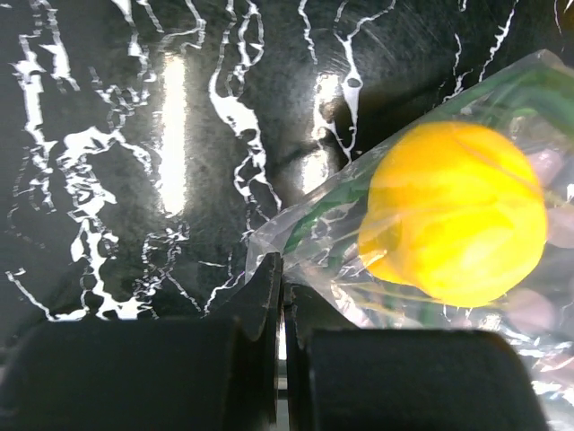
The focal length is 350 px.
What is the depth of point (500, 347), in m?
0.033
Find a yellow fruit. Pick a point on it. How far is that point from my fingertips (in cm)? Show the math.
Where the fingertips would meet: at (283, 264), depth ≈ 14.9 cm
Yellow fruit: at (453, 228), depth ≈ 12.9 cm
Ahead = object depth - fingertip depth = 12.9 - 14.9 = -2.0 cm
Right of the fingertips ≈ 6.3 cm
Down from the fingertips ≈ -1.6 cm
Total distance = √(ahead² + right² + down²) = √((-2.0)² + 6.3² + (-1.6)²) = 6.8 cm
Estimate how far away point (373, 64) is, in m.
0.179
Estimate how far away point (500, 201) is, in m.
0.128
